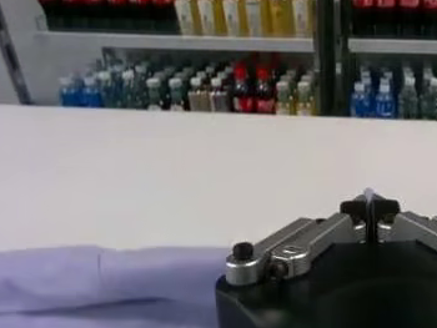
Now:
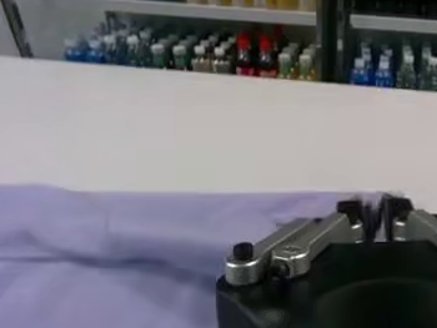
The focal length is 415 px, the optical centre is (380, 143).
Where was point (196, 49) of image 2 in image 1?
[192, 81]
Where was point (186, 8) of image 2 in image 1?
[182, 40]
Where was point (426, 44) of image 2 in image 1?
[427, 64]
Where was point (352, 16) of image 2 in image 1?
[350, 40]
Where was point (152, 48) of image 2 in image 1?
[148, 82]
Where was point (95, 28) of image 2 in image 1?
[90, 64]
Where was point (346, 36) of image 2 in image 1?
[345, 60]
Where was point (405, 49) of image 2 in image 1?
[405, 71]
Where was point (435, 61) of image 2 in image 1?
out of view
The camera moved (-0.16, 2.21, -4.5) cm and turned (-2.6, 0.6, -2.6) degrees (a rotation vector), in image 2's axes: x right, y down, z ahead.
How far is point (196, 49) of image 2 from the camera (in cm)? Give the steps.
In image 1: (192, 81)
Lens distortion: small
Corrected for the turn = (192, 81) rotated by (2.6, -0.6, 2.6) degrees = (189, 53)
Shift in x = 189 − 196 = -7 px, too small to triangulate
Depth by eye ≈ 138.4 cm
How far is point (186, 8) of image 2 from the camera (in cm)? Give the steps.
In image 1: (182, 40)
Lens distortion: small
Corrected for the turn = (182, 40) rotated by (2.6, -0.6, 2.6) degrees = (179, 10)
Shift in x = 179 − 186 = -7 px, too small to triangulate
Depth by eye ≈ 130.1 cm
